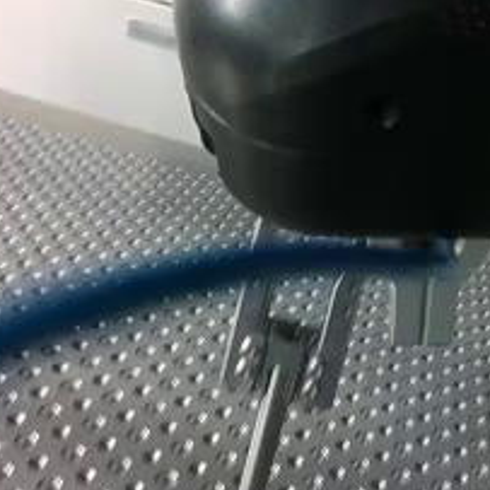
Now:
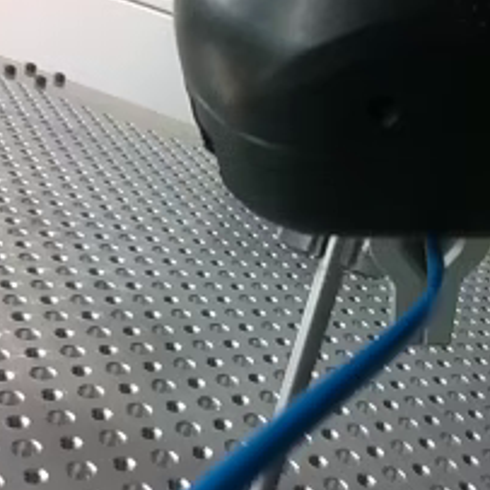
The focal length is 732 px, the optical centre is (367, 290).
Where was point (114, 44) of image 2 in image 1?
[28, 15]
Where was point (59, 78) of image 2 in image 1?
out of view
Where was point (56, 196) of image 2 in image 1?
out of view
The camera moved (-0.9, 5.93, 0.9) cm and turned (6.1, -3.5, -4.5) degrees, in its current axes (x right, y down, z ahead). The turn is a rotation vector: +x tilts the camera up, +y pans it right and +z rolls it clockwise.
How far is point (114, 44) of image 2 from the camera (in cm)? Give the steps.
Match in image 1: (28, 15)
Lens distortion: small
Corrected for the turn = (28, 15) rotated by (-6.1, 3.5, 4.5) degrees = (109, 84)
Shift in y = 84 - 44 = 40 px
Pixels from centre = 84 - 290 = -206 px
Depth = (focal length · move down - pixels from centre · move ahead) / shift = (732 · 5.93 - (-206) · 0.9) / 40 = (4340.76 - (-185.4)) / 40 = 4526.16 / 40 = 113.2 cm
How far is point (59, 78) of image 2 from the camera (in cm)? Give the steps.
Match in image 1: out of view, so can't triangulate
Estimated depth ≈ 66.8 cm
